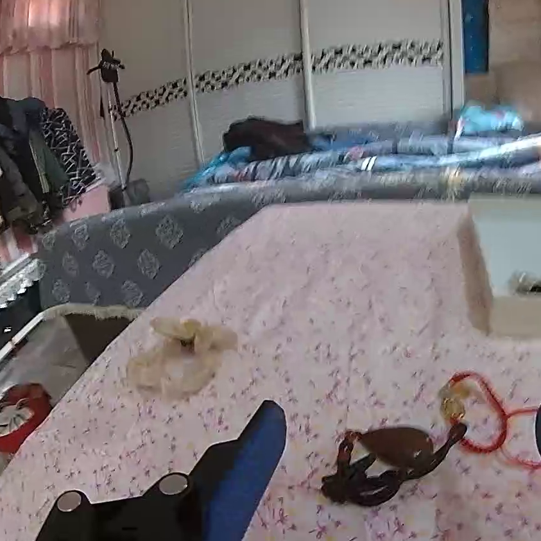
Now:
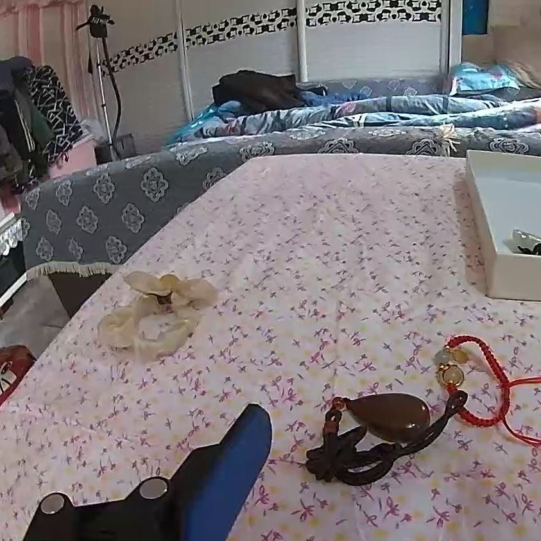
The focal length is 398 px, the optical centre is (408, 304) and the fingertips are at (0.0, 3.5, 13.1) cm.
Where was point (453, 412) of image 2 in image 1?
[454, 440]
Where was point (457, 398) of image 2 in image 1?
[458, 428]
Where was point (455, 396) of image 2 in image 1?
[457, 426]
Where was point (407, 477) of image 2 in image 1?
[413, 499]
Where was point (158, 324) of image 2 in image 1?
[182, 365]
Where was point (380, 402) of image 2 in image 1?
[388, 434]
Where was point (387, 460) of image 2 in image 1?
[395, 484]
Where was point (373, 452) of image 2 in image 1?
[382, 477]
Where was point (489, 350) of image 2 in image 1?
[489, 385]
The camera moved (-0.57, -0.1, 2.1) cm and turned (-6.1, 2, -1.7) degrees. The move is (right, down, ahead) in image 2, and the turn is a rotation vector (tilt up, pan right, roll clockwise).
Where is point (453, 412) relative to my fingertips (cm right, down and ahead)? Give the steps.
In image 1: (454, 440)
Lens distortion: small
With the camera's turn undone = (454, 440) rotated by (6.1, -2, 1.7) degrees = (436, 395)
Disparity in x = 436 - 453 = -17 px
Pixels from centre = 436 - 408 = 28 px
Depth = (focal length * move right - pixels from centre * move ahead) / disparity = (398 * (-0.57) - 28 * 2.1) / (-17) = (-226.86 - 58.8) / (-17) = -285.66 / (-17) = 16.8 cm
Right of the camera = (x - centre x) * depth / focal length = (453 - 408) * 16.8 / 398 = 1.9 cm
Down from the camera = (y - centre y) * depth / focal length = (412 - 304) * 16.8 / 398 = 4.6 cm
Offset = (right, down, depth) - fingertips = (1.9, 4.6, 16.8) - (0.0, 3.5, 13.1) = (1.9, 1.1, 3.7) cm
Between the fingers? no
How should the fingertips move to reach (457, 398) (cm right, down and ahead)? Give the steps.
In image 1: (458, 428)
Lens distortion: small
With the camera's turn undone = (458, 428) rotated by (6.1, -2, 1.7) degrees = (440, 384)
Disparity in x = 440 - 457 = -17 px
Pixels from centre = 440 - 408 = 32 px
Depth = (focal length * move right - pixels from centre * move ahead) / disparity = (398 * (-0.57) - 32 * 2.1) / (-17) = (-226.86 - 67.2) / (-17) = -294.06 / (-17) = 17.3 cm
Right of the camera = (x - centre x) * depth / focal length = (457 - 408) * 17.3 / 398 = 2.1 cm
Down from the camera = (y - centre y) * depth / focal length = (398 - 304) * 17.3 / 398 = 4.1 cm
Offset = (right, down, depth) - fingertips = (2.1, 4.1, 17.3) - (0.0, 3.5, 13.1) = (2.1, 0.6, 4.2) cm
Between the fingers? no
